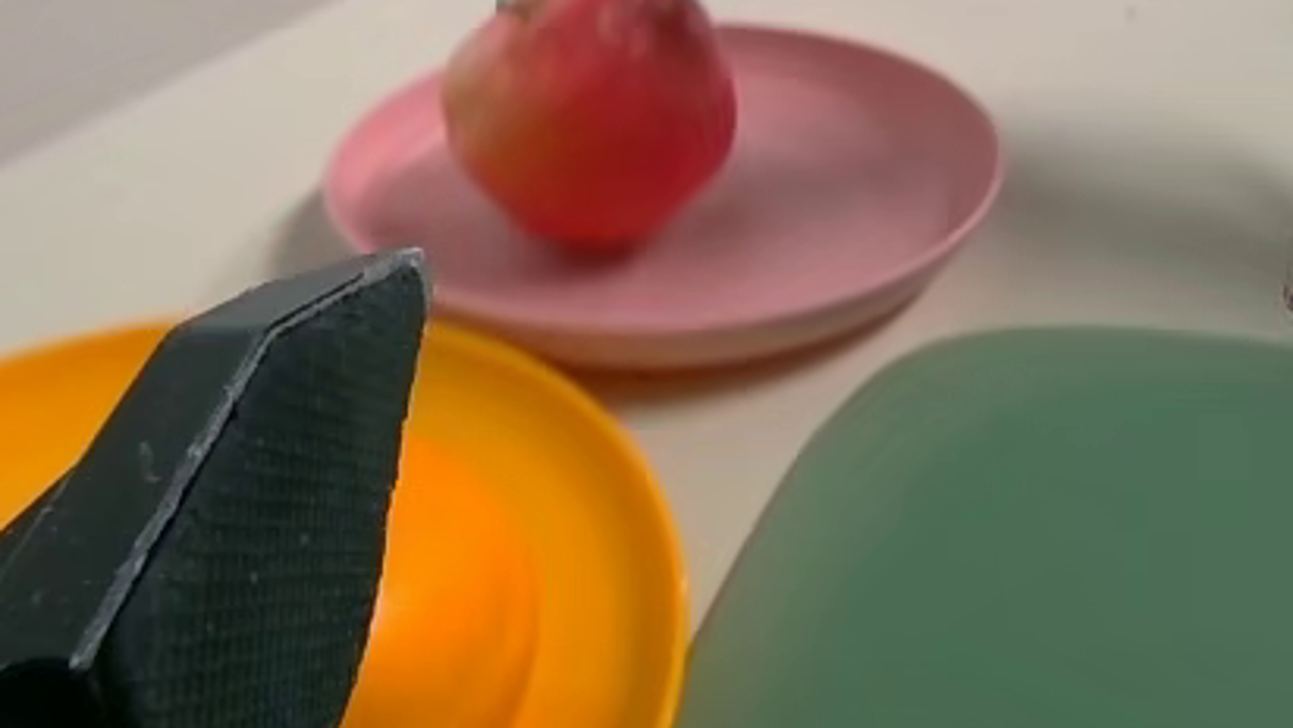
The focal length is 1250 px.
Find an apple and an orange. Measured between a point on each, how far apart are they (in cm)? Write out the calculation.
Apple: at (591, 101), depth ≈ 30.1 cm
Orange: at (440, 679), depth ≈ 18.3 cm
Difference in the image plane ≈ 9.4 cm
Depth difference = 30.1 − 18.3 = 11.8 cm
Distance = √(difference in the image plane² + depth difference²) = √(9.4² + 11.8²) = 15.1 cm
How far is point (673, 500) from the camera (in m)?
0.263
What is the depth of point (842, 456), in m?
0.271
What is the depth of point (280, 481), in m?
0.073
